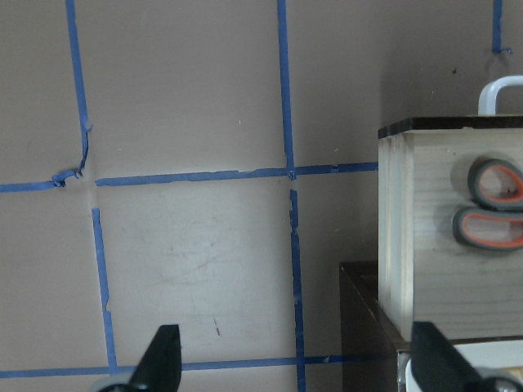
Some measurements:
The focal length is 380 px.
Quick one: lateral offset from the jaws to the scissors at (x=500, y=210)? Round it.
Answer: 19 cm right
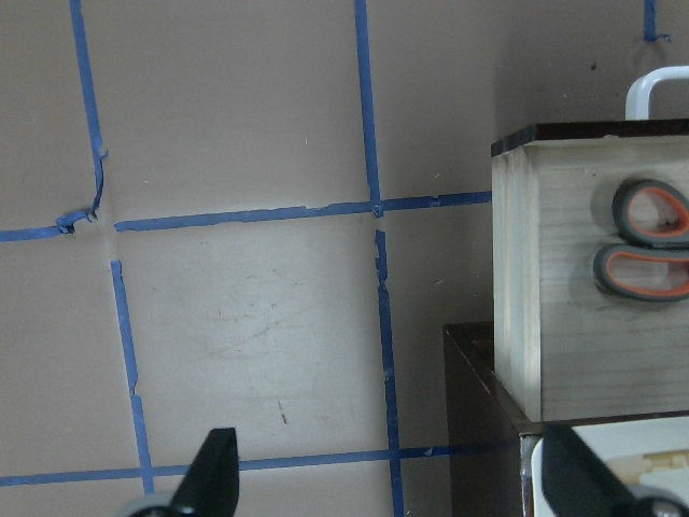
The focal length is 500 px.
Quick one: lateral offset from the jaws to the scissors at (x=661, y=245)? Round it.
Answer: 19 cm right
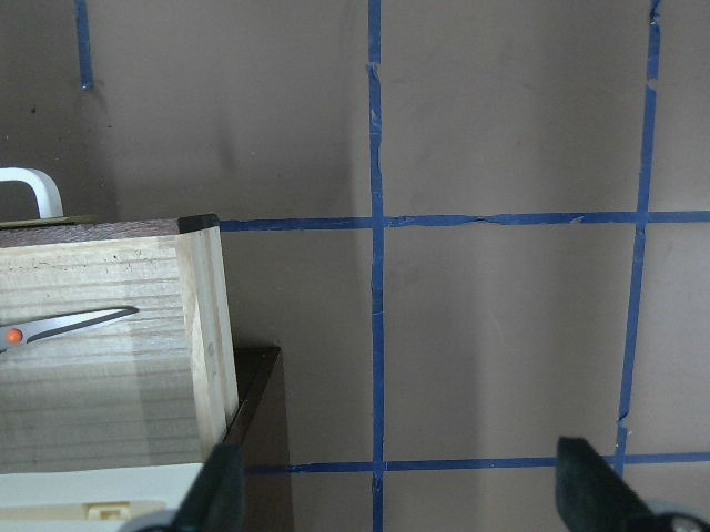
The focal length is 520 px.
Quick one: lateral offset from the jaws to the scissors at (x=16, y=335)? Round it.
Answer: 24 cm left
